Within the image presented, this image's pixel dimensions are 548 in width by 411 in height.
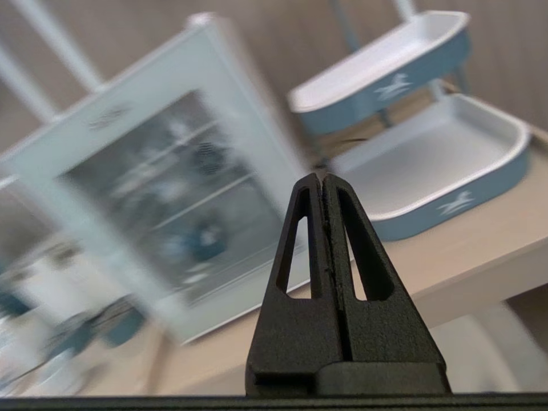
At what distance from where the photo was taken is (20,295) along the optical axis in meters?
1.115

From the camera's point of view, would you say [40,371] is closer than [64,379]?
No

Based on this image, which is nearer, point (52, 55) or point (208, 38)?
point (208, 38)

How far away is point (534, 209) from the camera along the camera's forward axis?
549mm

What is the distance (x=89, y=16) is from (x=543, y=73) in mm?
1284

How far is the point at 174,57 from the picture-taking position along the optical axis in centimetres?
50.0

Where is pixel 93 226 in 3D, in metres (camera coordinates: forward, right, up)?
(0.608, -0.288, -0.033)

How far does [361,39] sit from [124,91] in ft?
2.404

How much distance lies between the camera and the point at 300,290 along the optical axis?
2.208 feet

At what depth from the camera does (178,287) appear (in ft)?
2.209

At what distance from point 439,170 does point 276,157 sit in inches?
14.86

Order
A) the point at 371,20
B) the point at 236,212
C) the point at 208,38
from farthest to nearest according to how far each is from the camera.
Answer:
the point at 371,20 > the point at 236,212 > the point at 208,38

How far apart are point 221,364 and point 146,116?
0.433m

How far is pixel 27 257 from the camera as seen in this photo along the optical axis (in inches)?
39.16

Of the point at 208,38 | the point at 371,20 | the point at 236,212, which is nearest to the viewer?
the point at 208,38

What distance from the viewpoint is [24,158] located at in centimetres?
55.2

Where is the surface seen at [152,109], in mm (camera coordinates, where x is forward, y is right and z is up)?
(528, -169, 134)

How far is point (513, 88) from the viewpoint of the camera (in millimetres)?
1069

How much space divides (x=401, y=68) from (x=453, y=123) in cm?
31.4

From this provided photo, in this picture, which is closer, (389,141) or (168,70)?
(168,70)

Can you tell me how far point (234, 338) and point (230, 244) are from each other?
0.618ft

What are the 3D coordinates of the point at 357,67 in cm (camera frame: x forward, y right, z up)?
(75.8, 17.3, 28.5)

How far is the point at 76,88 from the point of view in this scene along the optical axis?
1.088m
